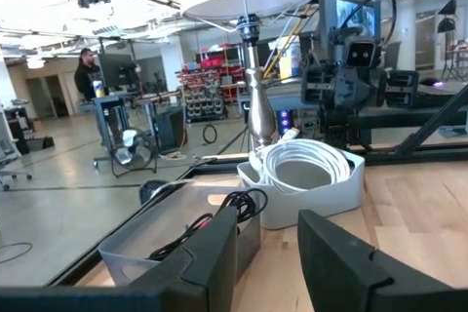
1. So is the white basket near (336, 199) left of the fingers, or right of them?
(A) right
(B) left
A
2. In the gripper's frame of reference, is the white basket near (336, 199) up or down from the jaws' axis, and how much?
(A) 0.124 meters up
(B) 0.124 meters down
B
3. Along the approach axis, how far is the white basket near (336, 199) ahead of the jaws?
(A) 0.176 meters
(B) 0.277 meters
B
